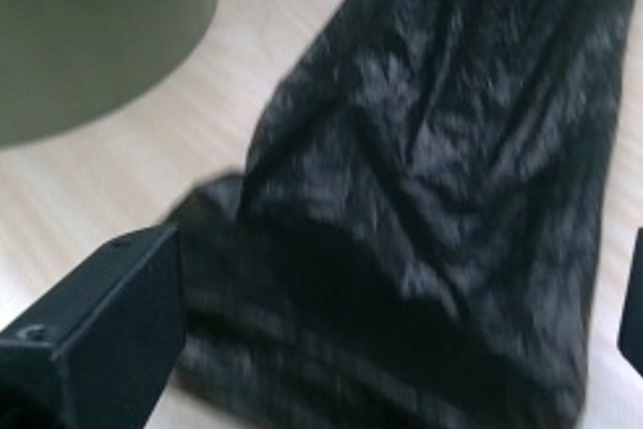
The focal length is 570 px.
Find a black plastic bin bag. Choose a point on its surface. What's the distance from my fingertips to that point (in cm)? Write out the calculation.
Where the fingertips would meet: at (391, 244), depth: about 11.2 cm
Black plastic bin bag: at (390, 249), depth: about 15.0 cm
Forward = object depth - fingertip depth = 15.0 - 11.2 = 3.8 cm
Right of the fingertips: about 0.3 cm
Down from the fingertips: about 0.4 cm
Total distance = sqrt(forward^2 + right^2 + down^2) = sqrt(3.8^2 + 0.3^2 + 0.4^2) = 3.8 cm
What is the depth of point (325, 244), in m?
0.15
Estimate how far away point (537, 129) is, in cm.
19.0
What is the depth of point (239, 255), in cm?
15.6
